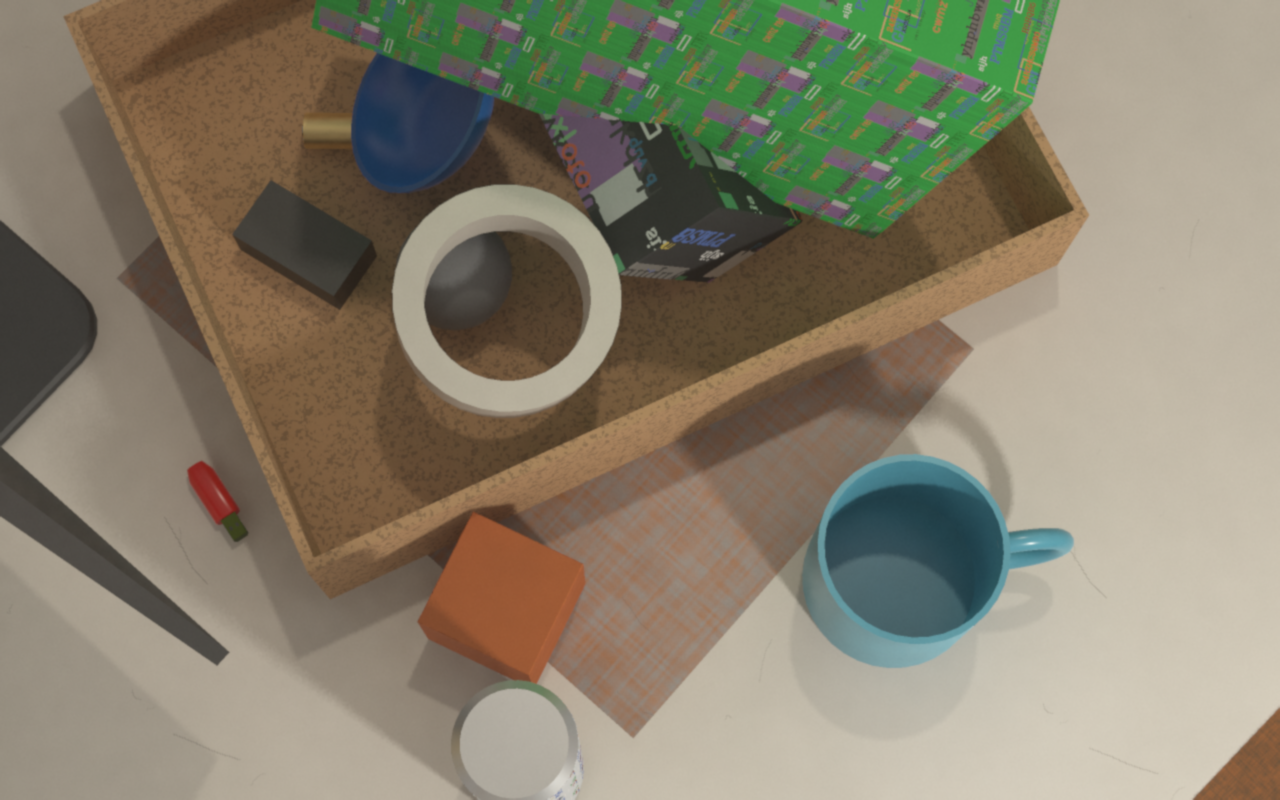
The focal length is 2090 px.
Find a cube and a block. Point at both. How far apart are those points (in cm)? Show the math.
Cube: pixel (502, 600), depth: about 95.7 cm
Block: pixel (305, 244), depth: about 103.1 cm
Offset across the image: about 19.7 cm
Depth offset = 103.1 - 95.7 = 7.4 cm
Straight-line distance = sqrt(offset across the image^2 + depth offset^2) = sqrt(19.7^2 + 7.4^2) = 21.0 cm
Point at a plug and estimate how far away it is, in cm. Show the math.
Pixel: (216, 499)
Opposite edges: (194, 465), (242, 538)
Size in pixels = sqrt((242 - 194)^2 + (538 - 465)^2) = 87 px
Physical size: about 4.4 cm
Depth = focal length * physical size / size in pixels = 2090 * 4.4 / 87 = 105.7 cm
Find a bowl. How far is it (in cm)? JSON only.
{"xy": [414, 126], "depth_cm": 104.9}
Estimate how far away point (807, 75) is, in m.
0.868
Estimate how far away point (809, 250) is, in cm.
105.8
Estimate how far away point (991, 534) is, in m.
0.962
